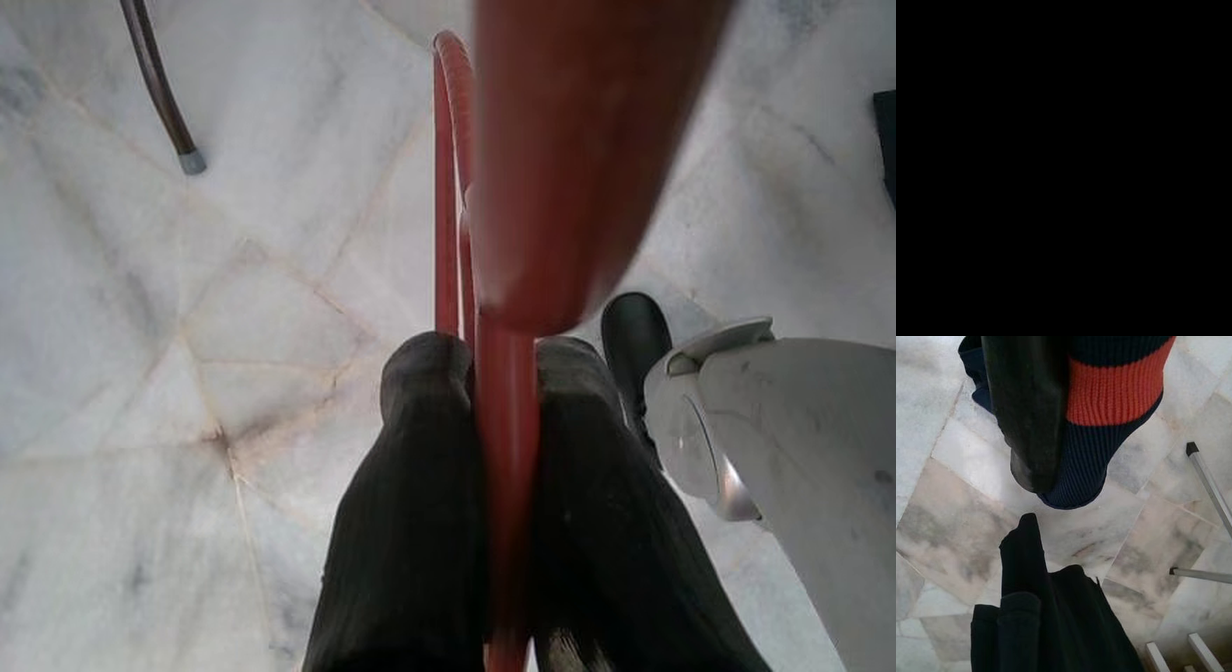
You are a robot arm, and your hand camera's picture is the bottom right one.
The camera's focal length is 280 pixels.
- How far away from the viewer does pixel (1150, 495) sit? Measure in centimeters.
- 81.5 centimeters, roughly.
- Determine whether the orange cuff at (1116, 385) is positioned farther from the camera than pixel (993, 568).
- no
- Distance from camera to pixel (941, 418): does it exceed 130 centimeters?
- no
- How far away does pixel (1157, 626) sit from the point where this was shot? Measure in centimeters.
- The camera is 107.0 centimeters from pixel (1157, 626).
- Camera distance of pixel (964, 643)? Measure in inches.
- About 37.7 inches.
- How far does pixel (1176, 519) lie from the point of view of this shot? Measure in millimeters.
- Roughly 866 millimeters from the viewpoint.
